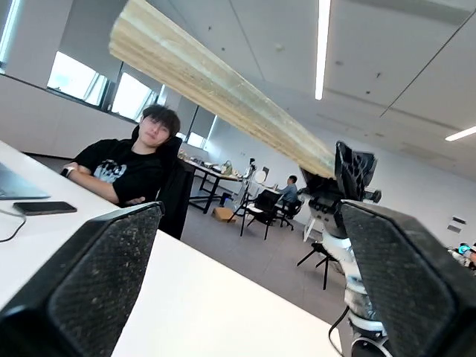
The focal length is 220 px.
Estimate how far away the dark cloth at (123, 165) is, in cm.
108.9
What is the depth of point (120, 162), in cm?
106.1
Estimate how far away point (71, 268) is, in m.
0.05
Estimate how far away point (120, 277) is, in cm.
6.8
